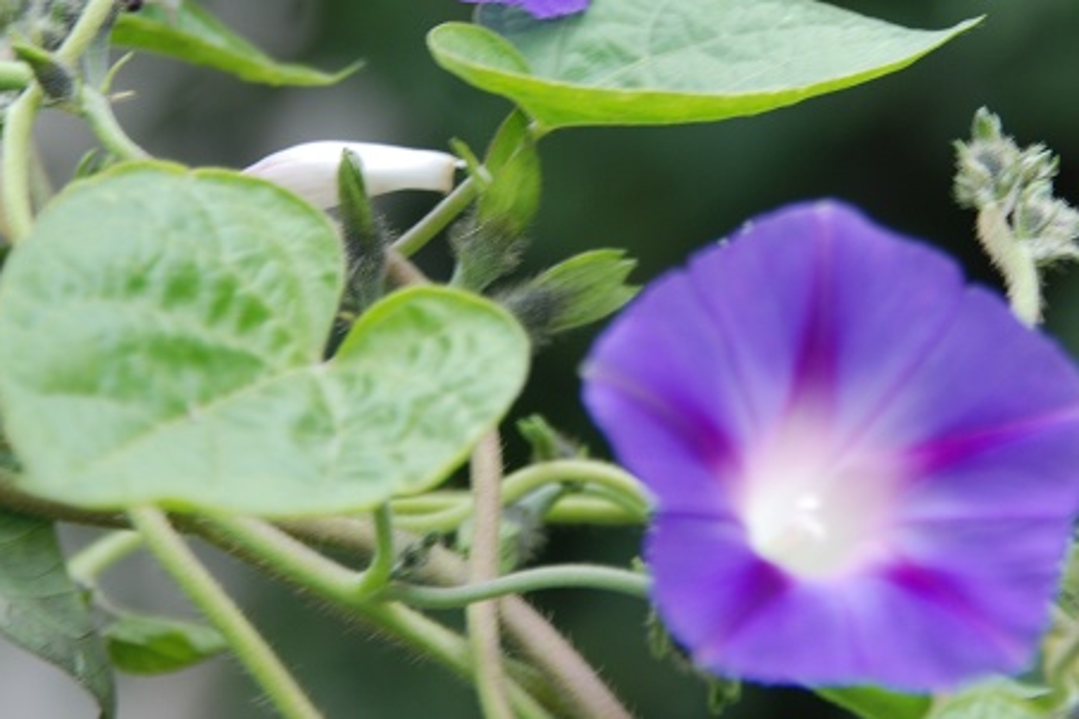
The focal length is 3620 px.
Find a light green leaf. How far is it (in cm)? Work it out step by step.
Pixel: (675, 51)
Edges: (437, 60), (975, 22)
Apparent size = √((975 - 437)² + (60 - 22)²) = 539 px
Actual size ≈ 6.2 cm
Depth = focal length · actual size / apparent size = 3620 · 6.2 / 539 = 41.6 cm
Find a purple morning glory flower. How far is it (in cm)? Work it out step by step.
Pixel: (846, 455)
Edges: (651, 284), (1042, 627)
Apparent size = √((1042 - 651)² + (627 - 284)²) = 520 px
Actual size ≈ 4.8 cm
Depth = focal length · actual size / apparent size = 3620 · 4.8 / 520 = 33.4 cm
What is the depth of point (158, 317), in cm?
33.9
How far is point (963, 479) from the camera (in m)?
0.341
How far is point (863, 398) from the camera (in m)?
0.344
